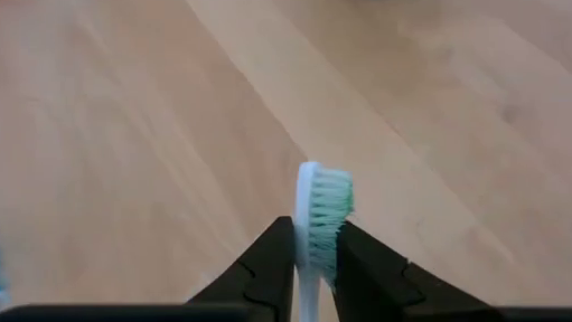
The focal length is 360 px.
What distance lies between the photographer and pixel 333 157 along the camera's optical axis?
0.193m

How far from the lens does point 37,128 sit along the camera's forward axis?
0.758 feet

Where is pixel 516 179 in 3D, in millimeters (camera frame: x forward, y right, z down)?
(175, 109, 9)

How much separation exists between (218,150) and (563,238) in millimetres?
170

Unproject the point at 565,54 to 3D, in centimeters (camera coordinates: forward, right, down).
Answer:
(20.1, 15.1, -5.8)

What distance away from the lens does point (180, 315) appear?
0.034m

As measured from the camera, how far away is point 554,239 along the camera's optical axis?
0.528ft

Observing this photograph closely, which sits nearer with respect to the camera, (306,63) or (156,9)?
(306,63)

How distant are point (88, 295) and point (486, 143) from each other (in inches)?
8.46

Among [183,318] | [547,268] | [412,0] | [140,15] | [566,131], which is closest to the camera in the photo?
[183,318]

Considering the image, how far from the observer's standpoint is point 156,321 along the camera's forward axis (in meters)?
0.034

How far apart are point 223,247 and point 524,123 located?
0.539 feet

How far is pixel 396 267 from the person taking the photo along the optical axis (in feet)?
0.235

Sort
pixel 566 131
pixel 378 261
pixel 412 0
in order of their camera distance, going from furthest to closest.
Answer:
pixel 412 0 > pixel 566 131 > pixel 378 261

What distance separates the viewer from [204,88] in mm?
225

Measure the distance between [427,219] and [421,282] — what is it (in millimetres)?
114

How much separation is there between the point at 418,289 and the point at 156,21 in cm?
25.8

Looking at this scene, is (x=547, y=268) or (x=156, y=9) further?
(x=156, y=9)

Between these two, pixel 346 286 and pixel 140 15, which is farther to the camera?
pixel 140 15

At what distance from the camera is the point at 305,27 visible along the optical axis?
23.5cm

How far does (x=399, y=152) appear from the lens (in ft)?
0.620

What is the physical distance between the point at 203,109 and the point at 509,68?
0.571 ft

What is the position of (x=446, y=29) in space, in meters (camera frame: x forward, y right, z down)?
(0.219, 0.095, -0.078)
